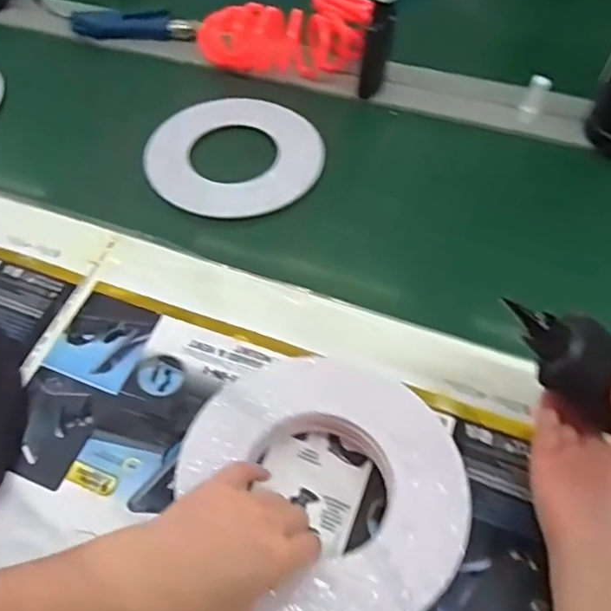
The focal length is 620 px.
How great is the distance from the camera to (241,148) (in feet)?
2.338

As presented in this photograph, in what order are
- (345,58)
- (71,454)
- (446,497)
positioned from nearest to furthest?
(446,497), (71,454), (345,58)

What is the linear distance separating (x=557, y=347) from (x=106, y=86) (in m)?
0.706

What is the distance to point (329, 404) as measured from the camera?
472mm

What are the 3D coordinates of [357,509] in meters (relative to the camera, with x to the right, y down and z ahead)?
(0.033, 0.152, 0.472)

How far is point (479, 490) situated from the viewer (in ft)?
1.604

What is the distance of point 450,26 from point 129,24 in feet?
1.627

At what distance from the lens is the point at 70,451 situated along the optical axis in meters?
0.480

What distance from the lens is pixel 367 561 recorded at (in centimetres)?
41.0

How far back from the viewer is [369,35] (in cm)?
72.6

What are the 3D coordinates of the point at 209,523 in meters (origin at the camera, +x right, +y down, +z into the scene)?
(-0.060, 0.127, 0.358)

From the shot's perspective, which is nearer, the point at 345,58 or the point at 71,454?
the point at 71,454

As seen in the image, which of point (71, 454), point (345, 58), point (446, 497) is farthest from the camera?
point (345, 58)

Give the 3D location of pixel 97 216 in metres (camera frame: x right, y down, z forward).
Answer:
(-0.335, -0.141, 0.938)

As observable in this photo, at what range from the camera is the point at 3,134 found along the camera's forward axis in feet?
2.551

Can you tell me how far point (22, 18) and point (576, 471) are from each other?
2.973 feet

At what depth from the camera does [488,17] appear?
3.305 feet

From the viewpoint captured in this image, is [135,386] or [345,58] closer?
[135,386]

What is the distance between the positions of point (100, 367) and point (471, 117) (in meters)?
0.526

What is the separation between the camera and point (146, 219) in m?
0.969

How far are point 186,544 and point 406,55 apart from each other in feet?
2.936

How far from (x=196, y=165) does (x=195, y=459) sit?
384 millimetres
